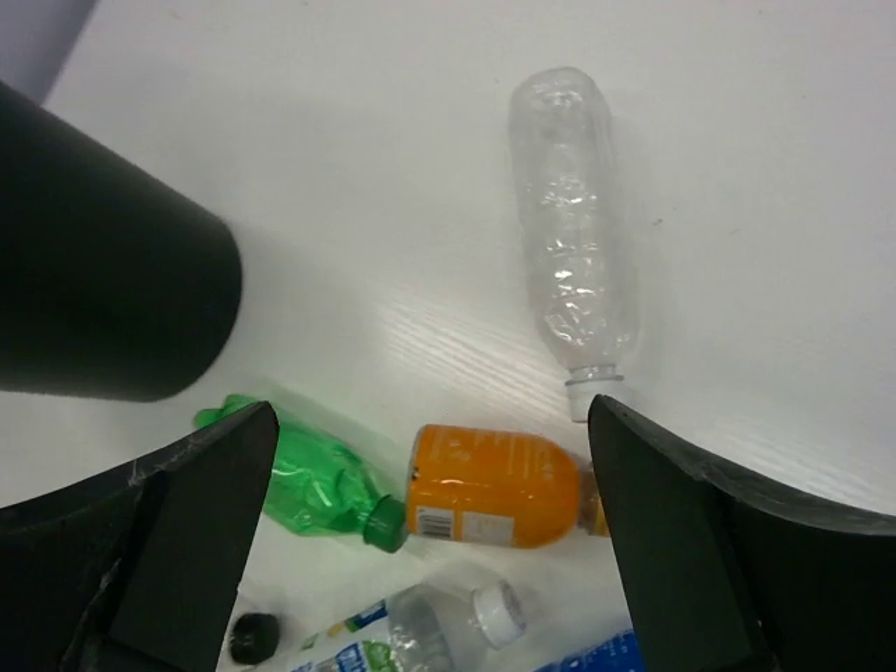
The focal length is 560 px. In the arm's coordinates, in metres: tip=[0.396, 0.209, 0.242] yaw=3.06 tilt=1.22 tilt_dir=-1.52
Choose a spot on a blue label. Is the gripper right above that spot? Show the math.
Blue label: pixel (613, 651)
Spot straight below the gripper: (543, 465)
Error right in the picture: about 0.026 m
Error up in the picture: about -0.092 m
Picture right, in the arm's axes = (cos(yaw), sin(yaw)) = (cos(3.06), sin(3.06)) = (-0.997, 0.082)
Picture up, in the arm's axes = (-sin(yaw), cos(yaw)) = (-0.082, -0.997)
Move = error right * picture right + error up * picture up = 0.026 * (-0.997, 0.082) + (-0.092) * (-0.082, -0.997) = (-0.018, 0.094) m
New position = tip + move = (0.396, 0.209) + (-0.018, 0.094) = (0.378, 0.303) m
Distance to move = sqrt((-0.018)^2 + 0.094^2) = 0.096 m
Lined up (within 0.02 m)? 0.096 >= 0.02, so no
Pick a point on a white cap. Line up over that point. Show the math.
White cap: pixel (496, 602)
Spot straight below the gripper: (543, 465)
Error right in the picture: about -0.031 m
Error up in the picture: about -0.069 m
Picture right, in the arm's axes = (cos(yaw), sin(yaw)) = (cos(3.06), sin(3.06)) = (-0.997, 0.082)
Picture up, in the arm's axes = (-sin(yaw), cos(yaw)) = (-0.082, -0.997)
Move = error right * picture right + error up * picture up = -0.031 * (-0.997, 0.082) + (-0.069) * (-0.082, -0.997) = (0.037, 0.066) m
New position = tip + move = (0.396, 0.209) + (0.037, 0.066) = (0.433, 0.275) m
Distance to move = sqrt(0.037^2 + 0.066^2) = 0.076 m
Lined up already (within 0.02 m)? 0.076 >= 0.02, so no
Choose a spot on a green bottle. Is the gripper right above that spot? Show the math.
Green bottle: pixel (322, 490)
Spot straight below the gripper: (543, 465)
Error right in the picture: about -0.138 m
Error up in the picture: about -0.009 m
Picture right, in the arm's axes = (cos(yaw), sin(yaw)) = (cos(3.06), sin(3.06)) = (-0.997, 0.082)
Picture up, in the arm's axes = (-sin(yaw), cos(yaw)) = (-0.082, -0.997)
Move = error right * picture right + error up * picture up = -0.138 * (-0.997, 0.082) + (-0.009) * (-0.082, -0.997) = (0.138, -0.002) m
New position = tip + move = (0.396, 0.209) + (0.138, -0.002) = (0.534, 0.207) m
Distance to move = sqrt(0.138^2 + (-0.002)^2) = 0.138 m
Lined up (within 0.02 m)? 0.138 >= 0.02, so no
